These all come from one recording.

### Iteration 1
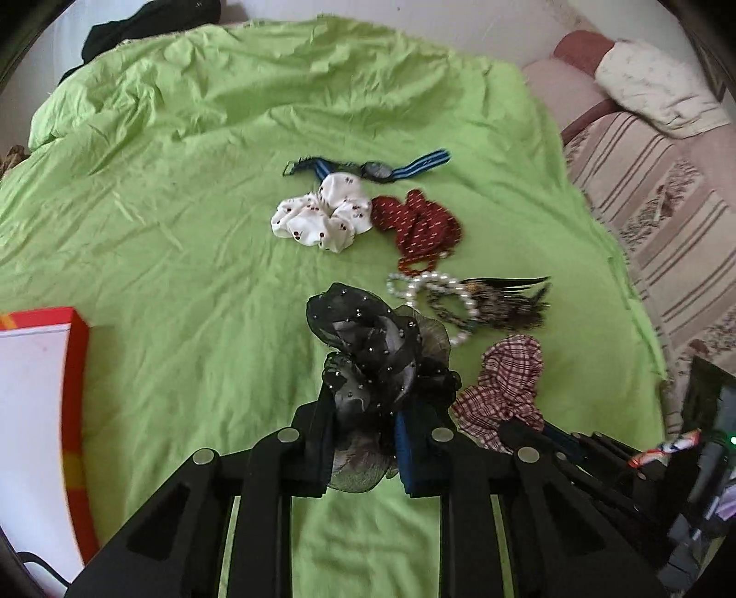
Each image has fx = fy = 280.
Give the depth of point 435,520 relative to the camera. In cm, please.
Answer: 14.7
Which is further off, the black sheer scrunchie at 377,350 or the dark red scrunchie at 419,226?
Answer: dark red scrunchie
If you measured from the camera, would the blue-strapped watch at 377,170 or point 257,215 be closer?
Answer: point 257,215

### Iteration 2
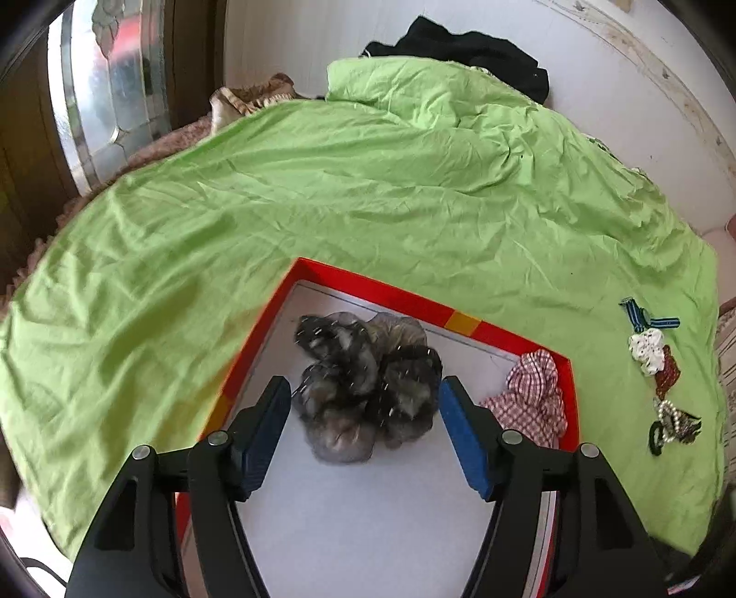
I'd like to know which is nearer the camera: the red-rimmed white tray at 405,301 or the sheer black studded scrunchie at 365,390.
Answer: sheer black studded scrunchie
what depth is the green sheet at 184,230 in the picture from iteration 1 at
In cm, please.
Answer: 21.9
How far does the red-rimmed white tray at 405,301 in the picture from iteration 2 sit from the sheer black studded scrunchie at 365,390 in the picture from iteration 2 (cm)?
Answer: 9.4
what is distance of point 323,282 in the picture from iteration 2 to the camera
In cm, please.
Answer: 22.3
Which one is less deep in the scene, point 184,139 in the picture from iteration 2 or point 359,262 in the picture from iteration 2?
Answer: point 359,262 in the picture from iteration 2
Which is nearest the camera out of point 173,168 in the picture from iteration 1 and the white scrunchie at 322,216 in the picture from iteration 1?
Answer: white scrunchie at 322,216 in the picture from iteration 1
